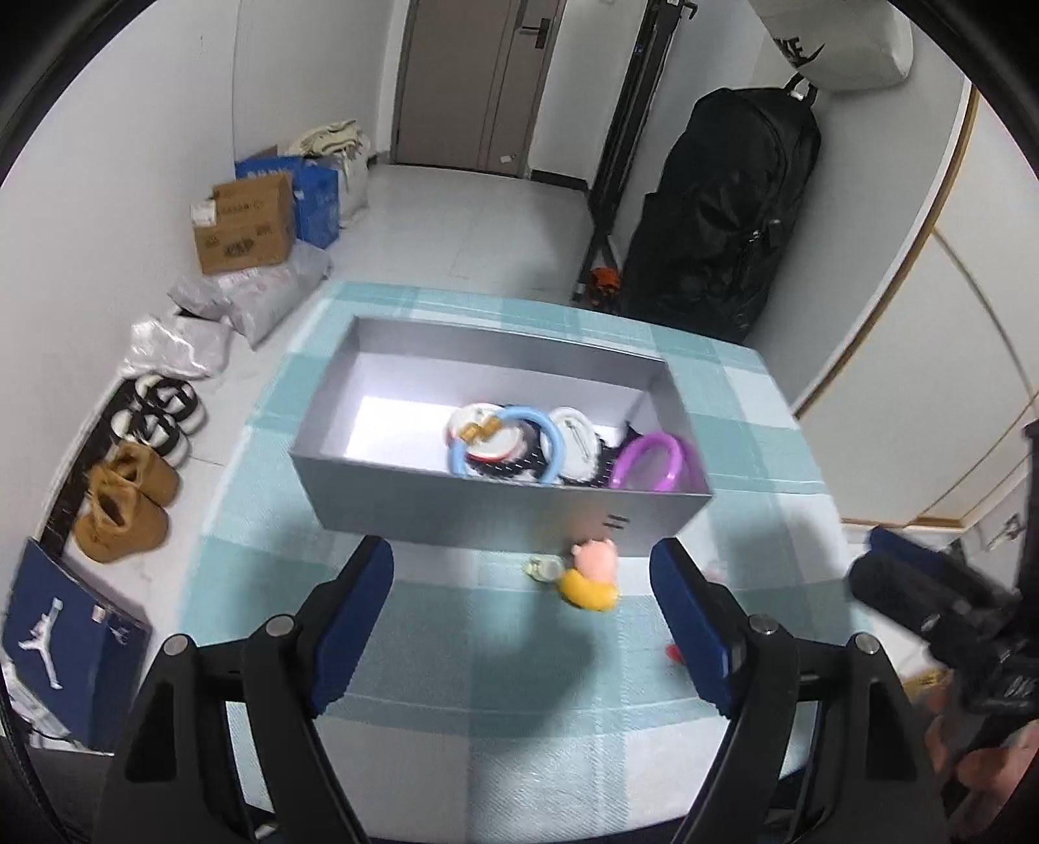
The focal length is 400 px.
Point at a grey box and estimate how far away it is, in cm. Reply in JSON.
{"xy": [369, 449], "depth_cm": 21.7}
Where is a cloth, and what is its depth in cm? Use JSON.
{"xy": [499, 710], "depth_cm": 14.5}
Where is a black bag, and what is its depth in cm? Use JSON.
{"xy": [712, 235], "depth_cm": 40.6}
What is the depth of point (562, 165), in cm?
196.8
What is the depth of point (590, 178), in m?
2.01
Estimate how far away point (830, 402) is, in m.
0.41
